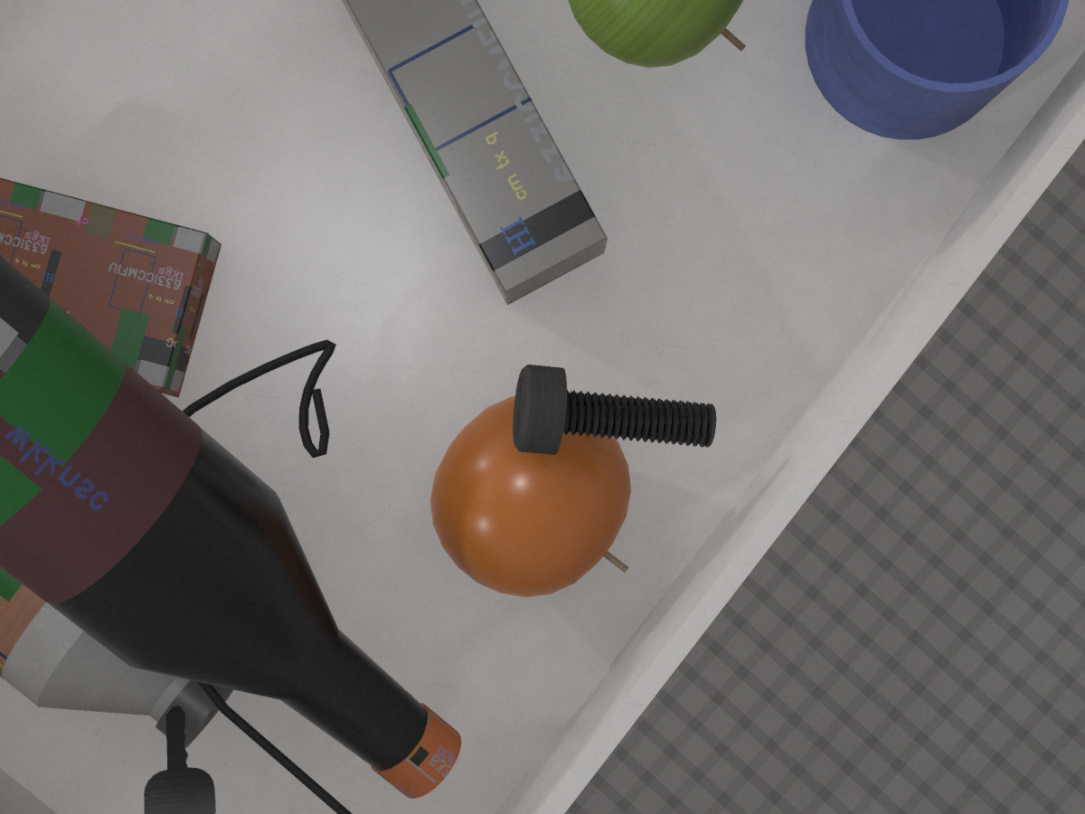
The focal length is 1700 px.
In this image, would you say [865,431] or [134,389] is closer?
[134,389]

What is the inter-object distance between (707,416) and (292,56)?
0.752ft

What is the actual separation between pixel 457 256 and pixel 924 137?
19.1 centimetres

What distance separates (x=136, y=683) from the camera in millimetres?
612

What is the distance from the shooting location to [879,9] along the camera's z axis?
2.218 ft

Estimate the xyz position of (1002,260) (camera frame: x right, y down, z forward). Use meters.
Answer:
(0.183, -0.058, 0.678)

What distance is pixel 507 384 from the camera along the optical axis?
0.672 m

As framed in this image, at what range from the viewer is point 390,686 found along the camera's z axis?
60.7cm

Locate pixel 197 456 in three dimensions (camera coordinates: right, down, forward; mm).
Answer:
(-112, 16, 552)

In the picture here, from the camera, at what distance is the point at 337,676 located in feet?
1.940

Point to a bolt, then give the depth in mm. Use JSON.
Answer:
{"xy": [599, 415], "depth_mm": 586}

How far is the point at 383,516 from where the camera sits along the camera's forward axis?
66.9 centimetres

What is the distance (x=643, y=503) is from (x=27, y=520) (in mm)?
246

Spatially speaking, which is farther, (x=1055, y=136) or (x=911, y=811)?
(x=911, y=811)

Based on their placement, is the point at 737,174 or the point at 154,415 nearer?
the point at 154,415

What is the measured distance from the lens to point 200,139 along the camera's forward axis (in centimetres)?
67.7

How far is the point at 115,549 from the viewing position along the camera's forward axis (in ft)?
1.744

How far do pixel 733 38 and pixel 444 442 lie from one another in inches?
7.62
